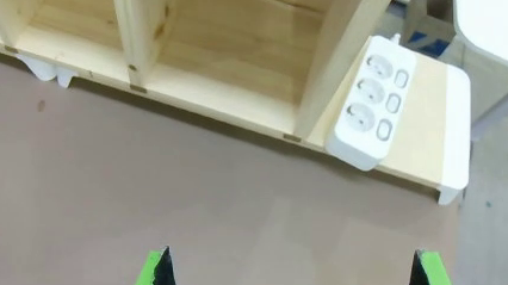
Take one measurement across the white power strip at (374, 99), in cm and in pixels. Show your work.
True size ~ 6.9 cm
Endpoints: (349, 89), (401, 111)
Apparent size = sqrt((401 - 349)**2 + (111 - 89)**2) = 56 px
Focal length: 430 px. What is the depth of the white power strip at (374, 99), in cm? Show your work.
Depth = focal length * true size / apparent size = 430 * 6.9 / 56 = 53.0 cm
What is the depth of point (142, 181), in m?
0.510
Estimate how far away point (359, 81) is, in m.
0.530
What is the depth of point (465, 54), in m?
2.012
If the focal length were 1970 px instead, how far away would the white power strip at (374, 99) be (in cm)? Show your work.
Depth = focal length * true size / apparent size = 1970 * 6.9 / 56 = 242.7 cm
